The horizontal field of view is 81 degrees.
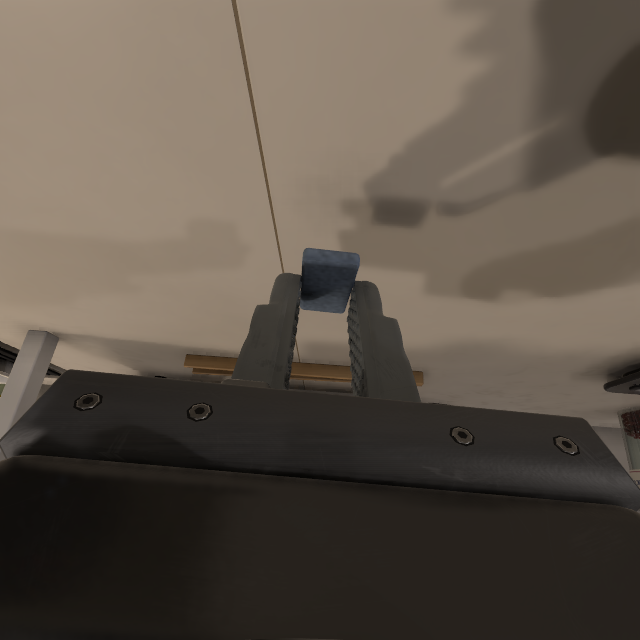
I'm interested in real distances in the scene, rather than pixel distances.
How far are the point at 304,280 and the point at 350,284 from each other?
0.019 meters

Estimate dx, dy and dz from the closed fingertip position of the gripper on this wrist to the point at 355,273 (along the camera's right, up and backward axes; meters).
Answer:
(0.012, 0.008, 0.019)

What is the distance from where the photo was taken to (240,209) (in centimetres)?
19.2

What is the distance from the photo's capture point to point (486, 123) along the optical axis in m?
0.137

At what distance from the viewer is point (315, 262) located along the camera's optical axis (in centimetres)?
14.0

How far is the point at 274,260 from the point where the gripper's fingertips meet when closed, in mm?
83

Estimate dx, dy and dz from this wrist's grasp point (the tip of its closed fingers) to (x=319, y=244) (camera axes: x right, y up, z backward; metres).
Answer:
(-0.003, 0.034, -0.052)

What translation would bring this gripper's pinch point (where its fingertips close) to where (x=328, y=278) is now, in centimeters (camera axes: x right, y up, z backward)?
(0.1, 0.7, 1.5)

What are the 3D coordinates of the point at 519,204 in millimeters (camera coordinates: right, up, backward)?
(93, 54, -174)

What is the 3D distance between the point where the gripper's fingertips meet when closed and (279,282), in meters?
0.024

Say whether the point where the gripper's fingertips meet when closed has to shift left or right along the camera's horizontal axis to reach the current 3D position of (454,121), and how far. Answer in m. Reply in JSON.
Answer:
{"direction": "right", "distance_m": 0.047}

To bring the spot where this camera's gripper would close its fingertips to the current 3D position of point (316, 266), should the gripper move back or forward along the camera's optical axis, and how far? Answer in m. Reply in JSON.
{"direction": "back", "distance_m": 0.022}

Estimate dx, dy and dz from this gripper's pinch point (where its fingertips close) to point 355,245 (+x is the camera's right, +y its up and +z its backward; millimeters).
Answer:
(18, 33, -50)

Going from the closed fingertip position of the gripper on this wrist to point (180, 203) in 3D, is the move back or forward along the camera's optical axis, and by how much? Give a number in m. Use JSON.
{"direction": "forward", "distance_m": 0.028}

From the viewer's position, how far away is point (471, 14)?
106 mm

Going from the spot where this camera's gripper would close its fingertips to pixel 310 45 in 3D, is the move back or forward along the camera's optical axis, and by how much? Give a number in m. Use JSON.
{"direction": "back", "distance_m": 0.047}

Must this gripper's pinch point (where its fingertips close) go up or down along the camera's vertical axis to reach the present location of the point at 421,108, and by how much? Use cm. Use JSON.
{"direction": "up", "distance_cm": 6.6}

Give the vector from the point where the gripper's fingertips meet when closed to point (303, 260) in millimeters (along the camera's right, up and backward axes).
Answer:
(-8, 12, 24)

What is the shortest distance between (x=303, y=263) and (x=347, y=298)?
0.104 feet

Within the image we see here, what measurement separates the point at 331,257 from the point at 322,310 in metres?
0.042
